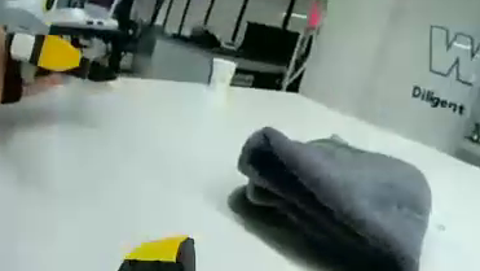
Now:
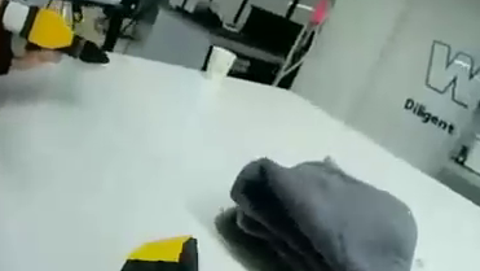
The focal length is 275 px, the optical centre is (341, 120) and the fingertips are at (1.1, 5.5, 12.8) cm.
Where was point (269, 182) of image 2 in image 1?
[274, 149]
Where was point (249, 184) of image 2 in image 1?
[254, 153]
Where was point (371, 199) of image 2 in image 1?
[381, 164]
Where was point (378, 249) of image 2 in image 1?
[390, 205]
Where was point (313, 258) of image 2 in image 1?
[323, 215]
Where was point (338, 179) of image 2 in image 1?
[345, 150]
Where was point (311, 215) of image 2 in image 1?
[316, 175]
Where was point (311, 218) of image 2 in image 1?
[316, 177]
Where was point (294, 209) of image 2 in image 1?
[299, 171]
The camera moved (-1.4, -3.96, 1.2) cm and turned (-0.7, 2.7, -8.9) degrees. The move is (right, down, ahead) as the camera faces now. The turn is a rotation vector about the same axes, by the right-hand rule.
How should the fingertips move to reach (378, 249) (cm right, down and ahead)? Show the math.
In image 1: (390, 205)
Lens distortion: too large to triangulate
Estimated depth ≈ 22.6 cm
Right of the camera ≈ 3.3 cm
Down from the camera ≈ 11.6 cm
Offset = (right, down, depth) − fingertips = (3.3, 11.6, 22.6) − (1.1, 5.5, 12.8) = (2.2, 6.1, 9.8) cm
Between the fingers? no
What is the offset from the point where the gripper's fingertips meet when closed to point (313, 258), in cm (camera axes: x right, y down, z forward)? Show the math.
In image 1: (323, 215)
Lens distortion: too large to triangulate
Estimated depth ≈ 19.6 cm
Right of the camera ≈ -2.2 cm
Down from the camera ≈ 10.9 cm
Offset = (right, down, depth) − fingertips = (-2.2, 10.9, 19.6) − (1.1, 5.5, 12.8) = (-3.3, 5.4, 6.8) cm
Between the fingers? no
